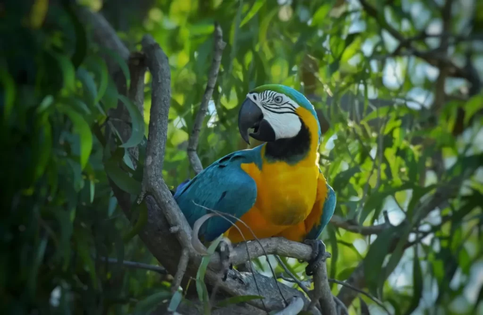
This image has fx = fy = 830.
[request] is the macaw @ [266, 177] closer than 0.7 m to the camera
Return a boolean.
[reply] false
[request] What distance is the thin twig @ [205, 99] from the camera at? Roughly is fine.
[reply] 1.7 m
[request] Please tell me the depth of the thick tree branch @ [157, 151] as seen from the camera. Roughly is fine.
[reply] 1.4 m
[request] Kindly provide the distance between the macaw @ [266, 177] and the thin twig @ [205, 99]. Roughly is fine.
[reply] 0.2 m
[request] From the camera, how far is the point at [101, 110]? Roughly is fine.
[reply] 1.9 m
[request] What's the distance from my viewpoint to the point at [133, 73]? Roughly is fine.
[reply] 1.8 m
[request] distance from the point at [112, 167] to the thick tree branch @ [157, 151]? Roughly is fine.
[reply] 0.1 m
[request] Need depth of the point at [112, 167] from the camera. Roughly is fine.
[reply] 1.5 m
